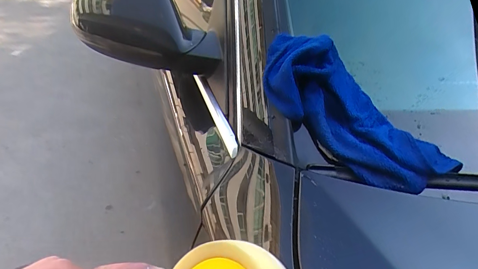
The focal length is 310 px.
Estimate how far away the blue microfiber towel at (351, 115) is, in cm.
38.3
